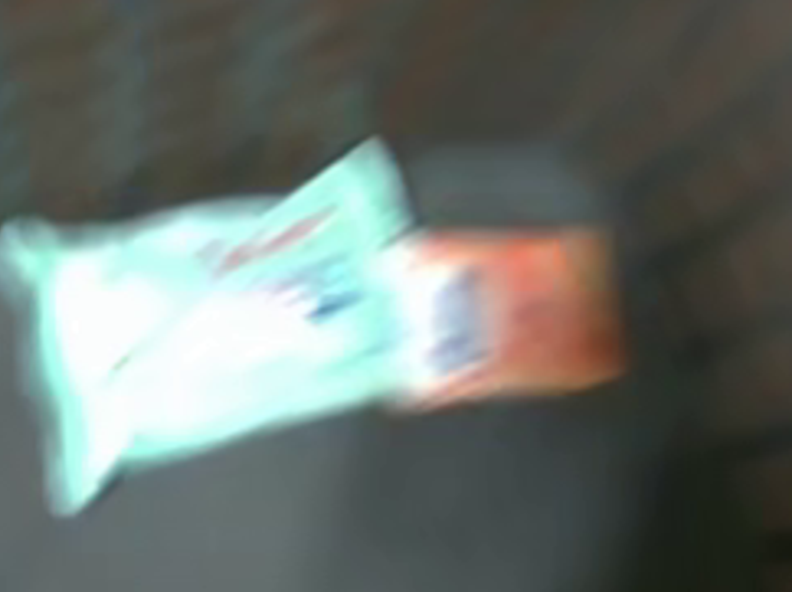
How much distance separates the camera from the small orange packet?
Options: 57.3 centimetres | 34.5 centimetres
34.5 centimetres
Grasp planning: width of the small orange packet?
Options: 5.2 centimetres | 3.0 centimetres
5.2 centimetres
